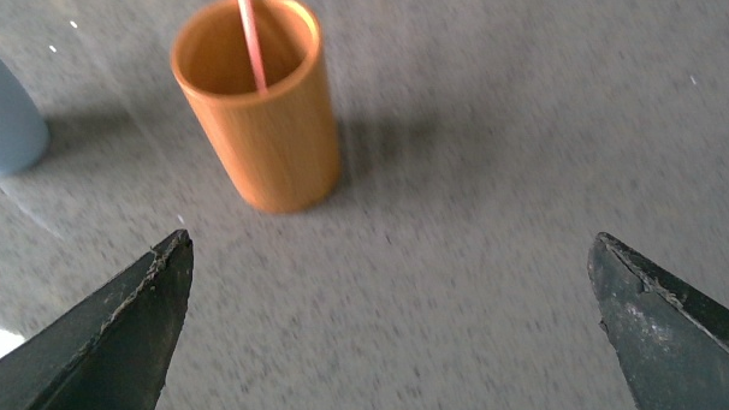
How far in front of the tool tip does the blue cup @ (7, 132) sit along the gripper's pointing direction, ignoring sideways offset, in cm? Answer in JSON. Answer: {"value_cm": 21.5}
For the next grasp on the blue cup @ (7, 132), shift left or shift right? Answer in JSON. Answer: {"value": "left"}
